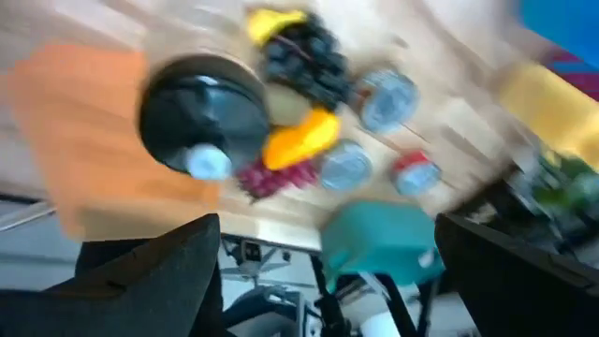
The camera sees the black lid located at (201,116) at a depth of 5 inches.
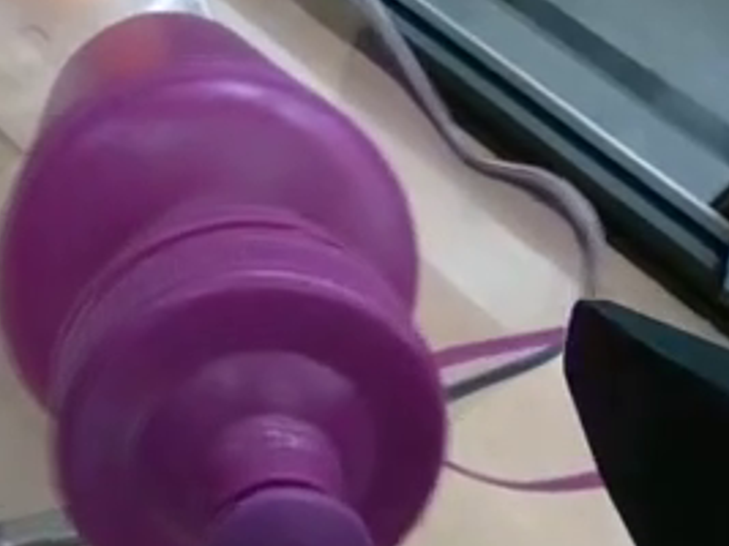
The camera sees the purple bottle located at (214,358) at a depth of 4 inches.
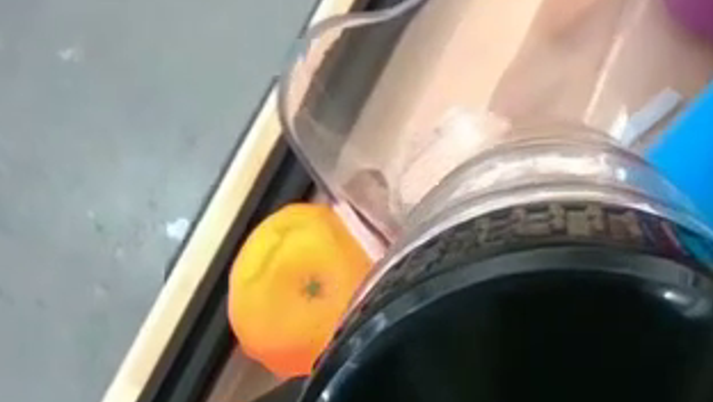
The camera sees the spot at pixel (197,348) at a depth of 13 inches.
